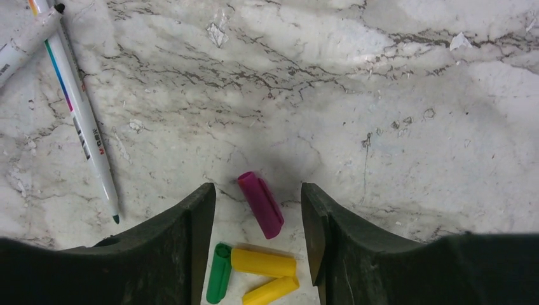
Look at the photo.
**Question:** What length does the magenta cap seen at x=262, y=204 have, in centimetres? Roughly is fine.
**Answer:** about 4 centimetres

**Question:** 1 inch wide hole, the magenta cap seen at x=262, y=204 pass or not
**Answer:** yes

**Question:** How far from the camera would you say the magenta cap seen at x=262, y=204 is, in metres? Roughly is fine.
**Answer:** about 0.16 metres

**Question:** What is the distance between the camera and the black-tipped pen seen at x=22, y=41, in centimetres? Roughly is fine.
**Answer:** about 13 centimetres

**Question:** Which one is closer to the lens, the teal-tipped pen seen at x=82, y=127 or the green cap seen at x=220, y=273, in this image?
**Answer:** the teal-tipped pen

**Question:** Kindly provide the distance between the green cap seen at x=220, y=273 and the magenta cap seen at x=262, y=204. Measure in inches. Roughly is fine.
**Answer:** about 2 inches

